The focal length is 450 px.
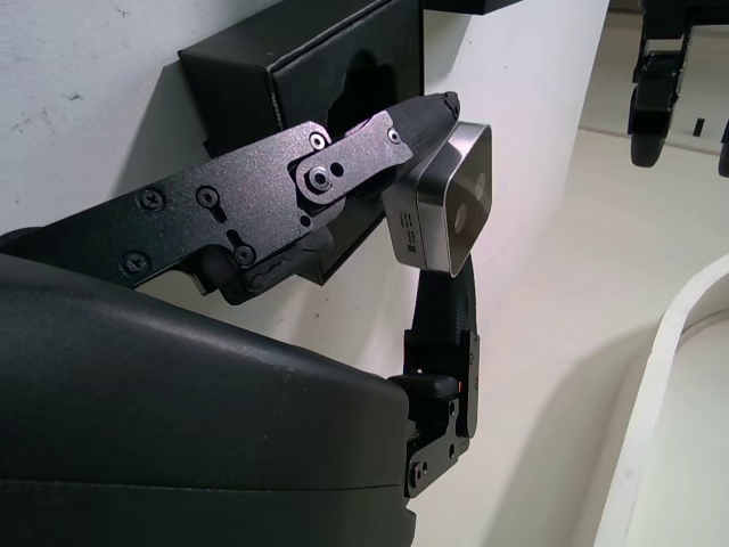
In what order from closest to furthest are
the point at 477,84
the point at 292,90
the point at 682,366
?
the point at 292,90 < the point at 477,84 < the point at 682,366

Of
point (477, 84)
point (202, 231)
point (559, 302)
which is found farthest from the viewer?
point (559, 302)

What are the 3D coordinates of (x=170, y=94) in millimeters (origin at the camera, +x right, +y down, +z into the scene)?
(-63, -56, 137)

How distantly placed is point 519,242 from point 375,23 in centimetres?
60.0

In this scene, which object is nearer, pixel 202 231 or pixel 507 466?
pixel 202 231

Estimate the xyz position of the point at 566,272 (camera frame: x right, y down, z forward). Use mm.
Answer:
(445, -4, 1029)

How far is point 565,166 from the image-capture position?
0.803 m

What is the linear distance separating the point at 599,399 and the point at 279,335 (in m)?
0.847

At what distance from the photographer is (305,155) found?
0.093m

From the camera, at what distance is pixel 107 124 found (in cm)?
12.5

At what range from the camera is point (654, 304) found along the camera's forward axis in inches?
38.29

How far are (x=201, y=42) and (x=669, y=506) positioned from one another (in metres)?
0.808

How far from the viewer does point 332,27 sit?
133 mm

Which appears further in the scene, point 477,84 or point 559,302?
point 559,302

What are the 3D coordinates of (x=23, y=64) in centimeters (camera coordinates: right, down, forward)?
(-8.3, -5.0, 10.5)

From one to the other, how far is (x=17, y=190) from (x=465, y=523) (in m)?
0.841

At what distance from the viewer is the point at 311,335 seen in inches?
10.34

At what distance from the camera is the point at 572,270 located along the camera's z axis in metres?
1.033

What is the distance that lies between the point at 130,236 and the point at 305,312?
0.181m

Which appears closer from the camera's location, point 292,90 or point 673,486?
point 292,90

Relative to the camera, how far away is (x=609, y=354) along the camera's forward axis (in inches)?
36.69

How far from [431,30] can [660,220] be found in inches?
41.88

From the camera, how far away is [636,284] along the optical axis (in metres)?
1.002
